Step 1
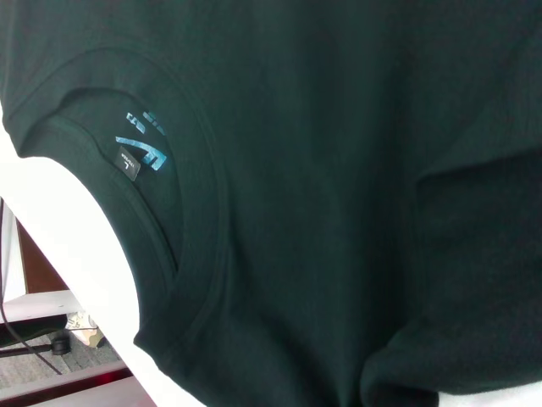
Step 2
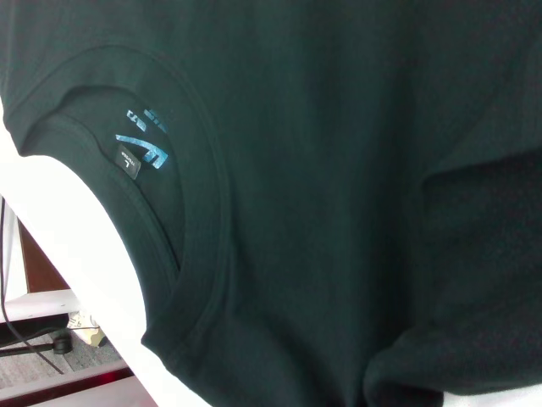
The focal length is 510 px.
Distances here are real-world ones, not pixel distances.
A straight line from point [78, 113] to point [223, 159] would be 4.5 in long.
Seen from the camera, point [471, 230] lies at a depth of 7.7 in.
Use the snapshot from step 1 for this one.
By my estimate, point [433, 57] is 8.1 in from the camera.
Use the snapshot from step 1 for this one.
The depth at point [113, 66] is 11.8 in.
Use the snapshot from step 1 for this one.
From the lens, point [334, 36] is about 8.9 in away.
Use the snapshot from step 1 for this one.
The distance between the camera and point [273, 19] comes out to 9.6 in.
